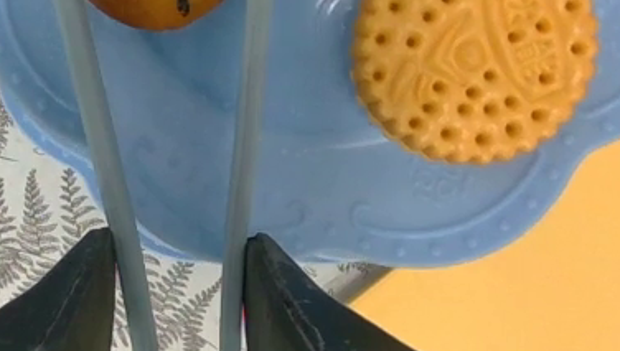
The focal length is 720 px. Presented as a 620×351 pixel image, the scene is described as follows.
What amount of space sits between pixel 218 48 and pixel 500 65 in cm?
5.6

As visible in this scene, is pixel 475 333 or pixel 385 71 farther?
pixel 475 333

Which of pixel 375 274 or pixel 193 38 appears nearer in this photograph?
pixel 193 38

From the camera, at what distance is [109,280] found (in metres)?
0.124

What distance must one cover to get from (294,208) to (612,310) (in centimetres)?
28.2

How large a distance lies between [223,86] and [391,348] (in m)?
0.078

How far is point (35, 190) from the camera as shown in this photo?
34.4cm

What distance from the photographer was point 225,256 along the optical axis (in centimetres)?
15.0

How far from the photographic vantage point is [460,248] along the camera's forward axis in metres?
0.160

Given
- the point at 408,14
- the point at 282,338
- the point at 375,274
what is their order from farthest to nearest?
the point at 375,274, the point at 408,14, the point at 282,338

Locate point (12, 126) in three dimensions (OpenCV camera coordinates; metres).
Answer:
(-0.149, -0.025, 0.339)

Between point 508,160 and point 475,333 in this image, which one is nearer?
point 508,160

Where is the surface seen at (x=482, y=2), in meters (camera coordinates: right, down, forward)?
(0.032, -0.033, 0.144)

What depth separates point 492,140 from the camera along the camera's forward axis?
0.488ft

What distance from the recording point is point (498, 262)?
1.230ft

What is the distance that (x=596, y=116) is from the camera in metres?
0.157

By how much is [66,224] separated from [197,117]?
0.741 feet

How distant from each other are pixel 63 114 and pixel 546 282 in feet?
0.977

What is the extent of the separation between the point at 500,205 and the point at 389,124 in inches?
1.23

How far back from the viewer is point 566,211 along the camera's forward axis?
376mm

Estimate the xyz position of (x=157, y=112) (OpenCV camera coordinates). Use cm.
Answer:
(-3.2, -1.3, 14.6)

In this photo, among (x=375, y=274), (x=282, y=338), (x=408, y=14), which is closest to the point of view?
(x=282, y=338)

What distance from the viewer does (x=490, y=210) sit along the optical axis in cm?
16.0
